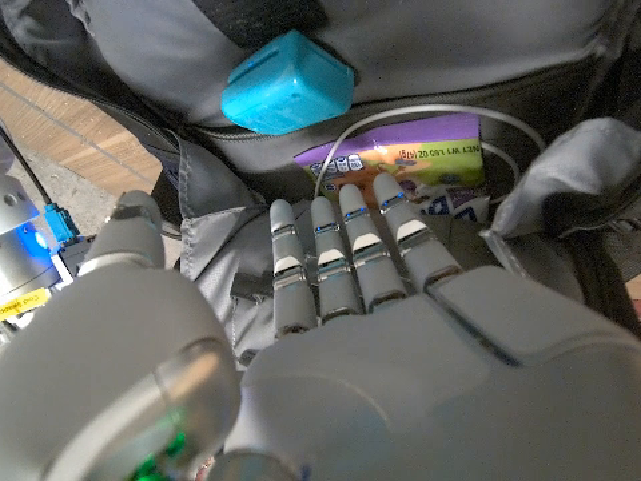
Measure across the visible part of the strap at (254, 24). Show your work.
Physical size ≈ 5.7 cm
Edges: (214, 24), (323, 24)
Apparent size = 323 - 214 = 109 px
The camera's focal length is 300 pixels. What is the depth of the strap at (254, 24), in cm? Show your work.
Distance from the camera = focal length × physical size / apparent size = 300 × 5.7 / 109 = 15.7 cm
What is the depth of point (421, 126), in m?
0.19
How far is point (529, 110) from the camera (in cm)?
16.2
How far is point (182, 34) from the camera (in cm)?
16.7
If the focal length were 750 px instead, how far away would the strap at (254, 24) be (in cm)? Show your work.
Distance from the camera = focal length × physical size / apparent size = 750 × 5.7 / 109 = 39.2 cm
